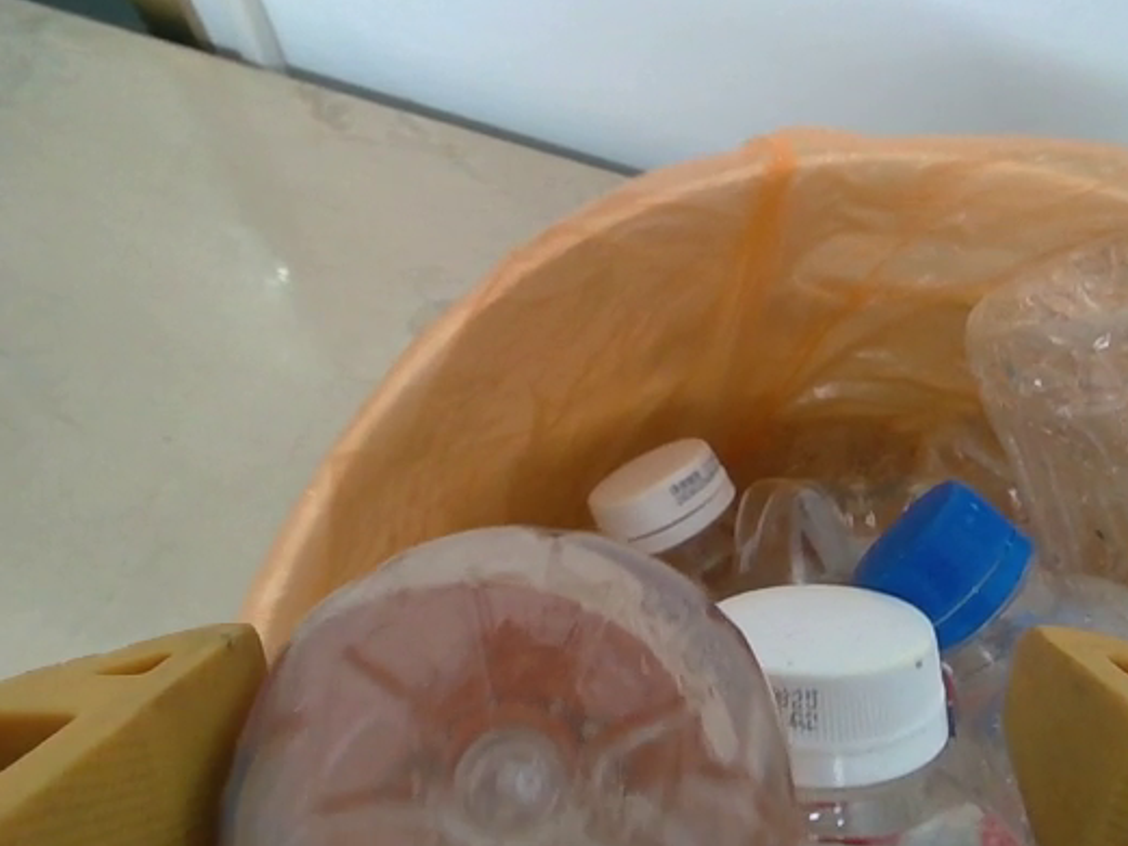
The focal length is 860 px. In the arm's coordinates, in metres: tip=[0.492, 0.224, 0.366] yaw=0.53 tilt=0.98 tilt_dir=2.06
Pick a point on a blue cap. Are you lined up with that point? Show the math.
Blue cap: pixel (951, 557)
Where the gripper would land if lowered vertically: (595, 795)
Error right in the image ~ 0.061 m
Error up in the image ~ 0.028 m
Image right, in the arm's axes = (cos(yaw), sin(yaw)) = (cos(0.53), sin(0.53)) = (0.863, 0.506)
Image up, in the arm's axes = (-sin(yaw), cos(yaw)) = (-0.506, 0.863)
Move = error right * image right + error up * image up = 0.061 * (0.863, 0.506) + 0.028 * (-0.506, 0.863) = (0.038, 0.055) m
Target = tip + move = (0.492, 0.224) + (0.038, 0.055) = (0.530, 0.279) m
Distance to move = sqrt(0.038**2 + 0.055**2) = 0.067 m
Lined up (within 0.02 m)? 0.067 >= 0.02, so no
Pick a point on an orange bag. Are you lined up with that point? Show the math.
Orange bag: pixel (778, 288)
Where the gripper would land if lowered vertically: (595, 795)
Error right in the image ~ 0.040 m
Error up in the image ~ 0.106 m
Image right, in the arm's axes = (cos(yaw), sin(yaw)) = (cos(0.53), sin(0.53)) = (0.863, 0.506)
Image up, in the arm's axes = (-sin(yaw), cos(yaw)) = (-0.506, 0.863)
Move = error right * image right + error up * image up = 0.040 * (0.863, 0.506) + 0.106 * (-0.506, 0.863) = (-0.019, 0.112) m
Target = tip + move = (0.492, 0.224) + (-0.019, 0.112) = (0.473, 0.336) m
Distance to move = sqrt((-0.019)**2 + 0.112**2) = 0.114 m
Lined up (within 0.02 m)? 0.114 >= 0.02, so no
